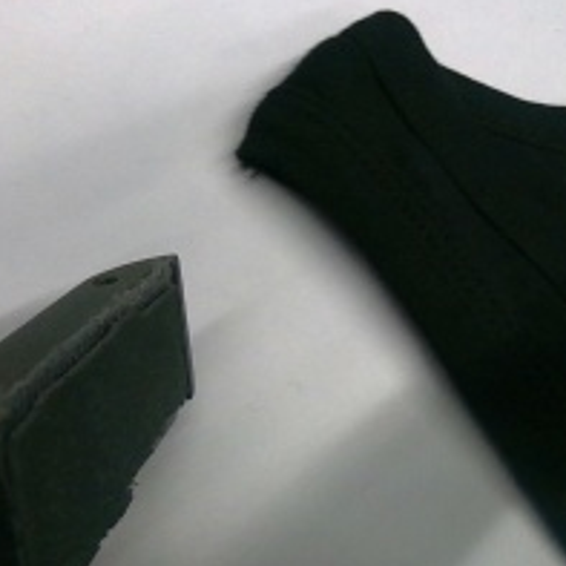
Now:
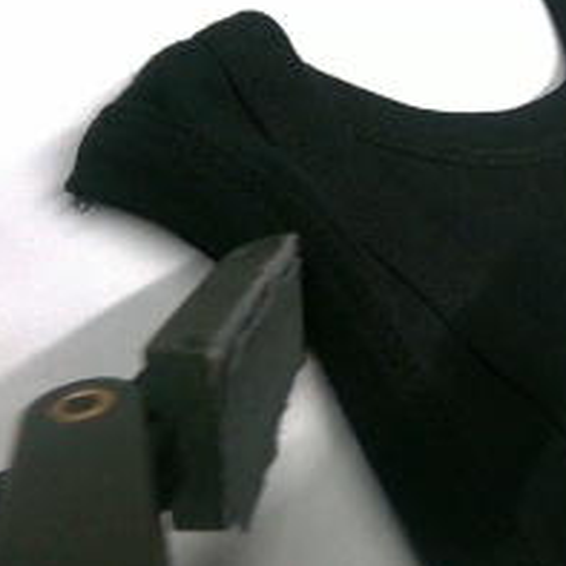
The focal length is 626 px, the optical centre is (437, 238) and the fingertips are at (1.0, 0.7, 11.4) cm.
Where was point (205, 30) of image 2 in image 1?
[351, 26]
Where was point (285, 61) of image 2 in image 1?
[419, 56]
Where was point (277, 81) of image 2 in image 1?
[412, 73]
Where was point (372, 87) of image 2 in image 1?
[487, 82]
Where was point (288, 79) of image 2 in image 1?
[421, 71]
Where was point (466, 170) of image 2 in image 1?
out of view
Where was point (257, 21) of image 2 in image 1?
[394, 21]
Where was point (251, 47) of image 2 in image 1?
[391, 43]
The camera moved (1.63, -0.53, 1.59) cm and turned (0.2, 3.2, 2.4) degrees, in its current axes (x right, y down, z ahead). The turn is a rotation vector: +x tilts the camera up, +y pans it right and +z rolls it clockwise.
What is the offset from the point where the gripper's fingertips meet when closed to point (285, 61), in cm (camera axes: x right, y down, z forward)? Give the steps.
Match in image 1: (419, 56)
Lens distortion: small
With the camera's turn undone = (419, 56) rotated by (-0.2, -3.2, -2.4) degrees = (376, 59)
Shift in x = 376 - 285 = 91 px
Pixels from centre = 376 - 437 = -61 px
Depth = (focal length * move right - pixels from centre * move ahead) / shift = (626 * 1.63 - (-61) * 1.59) / 91 = (1020.38 - (-96.99)) / 91 = 1117.37 / 91 = 12.3 cm
Right of the camera = (x - centre x) * depth / focal length = (285 - 437) * 12.3 / 626 = -3.0 cm
Down from the camera = (y - centre y) * depth / focal length = (61 - 238) * 12.3 / 626 = -3.5 cm
Offset = (right, down, depth) - fingertips = (-3.0, -3.5, 12.3) - (1.0, 0.7, 11.4) = (-4.0, -4.2, 0.9) cm
Would closing now pinch that exact spot? no
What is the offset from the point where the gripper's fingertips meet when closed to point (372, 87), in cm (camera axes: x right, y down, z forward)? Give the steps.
Match in image 1: (487, 82)
Lens distortion: small
With the camera's turn undone = (487, 82) rotated by (-0.2, -3.2, -2.4) degrees = (445, 84)
Shift in x = 445 - 372 = 73 px
Pixels from centre = 445 - 437 = 8 px
Depth = (focal length * move right - pixels from centre * move ahead) / shift = (626 * 1.63 - 8 * 1.59) / 73 = (1020.38 - 12.72) / 73 = 1007.66 / 73 = 13.8 cm
Right of the camera = (x - centre x) * depth / focal length = (372 - 437) * 13.8 / 626 = -1.4 cm
Down from the camera = (y - centre y) * depth / focal length = (87 - 238) * 13.8 / 626 = -3.3 cm
Offset = (right, down, depth) - fingertips = (-1.4, -3.3, 13.8) - (1.0, 0.7, 11.4) = (-2.4, -4.0, 2.4) cm
Would closing now pinch that exact spot? no
